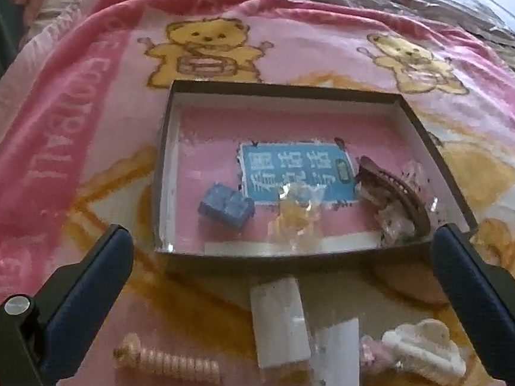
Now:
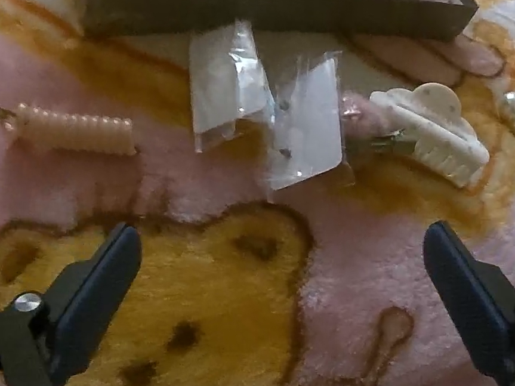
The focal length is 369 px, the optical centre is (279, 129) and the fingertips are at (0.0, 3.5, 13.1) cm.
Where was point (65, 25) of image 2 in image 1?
[143, 257]
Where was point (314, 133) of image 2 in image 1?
[341, 376]
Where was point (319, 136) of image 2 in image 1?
[345, 379]
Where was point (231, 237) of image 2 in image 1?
out of view
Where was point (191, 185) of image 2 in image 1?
out of view
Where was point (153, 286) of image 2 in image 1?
out of view
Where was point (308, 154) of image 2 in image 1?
out of view
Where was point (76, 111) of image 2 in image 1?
[173, 351]
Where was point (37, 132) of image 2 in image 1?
[146, 366]
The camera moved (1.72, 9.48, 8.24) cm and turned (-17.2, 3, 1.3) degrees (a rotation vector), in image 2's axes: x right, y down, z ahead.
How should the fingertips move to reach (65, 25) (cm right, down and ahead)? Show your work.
In image 1: (143, 257)
Lens distortion: too large to triangulate
Estimated depth ≈ 21.0 cm
Right of the camera ≈ -14.4 cm
Down from the camera ≈ -6.9 cm
Offset = (right, down, depth) - fingertips = (-14.4, -6.9, 21.0) - (0.0, 3.5, 13.1) = (-14.4, -10.4, 7.9) cm
Would the fingertips close on that exact spot? no
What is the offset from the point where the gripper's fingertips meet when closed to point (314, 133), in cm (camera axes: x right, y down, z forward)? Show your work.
In image 1: (341, 376)
Lens distortion: too large to triangulate
Estimated depth ≈ 16.2 cm
Right of the camera = (x - centre x) * depth / focal length = (314 - 279) * 16.2 / 369 = 1.5 cm
Down from the camera = (y - centre y) * depth / focal length = (133 - 129) * 16.2 / 369 = 0.2 cm
Offset = (right, down, depth) - fingertips = (1.5, 0.2, 16.2) - (0.0, 3.5, 13.1) = (1.5, -3.3, 3.1) cm
Would the fingertips close on that exact spot? no
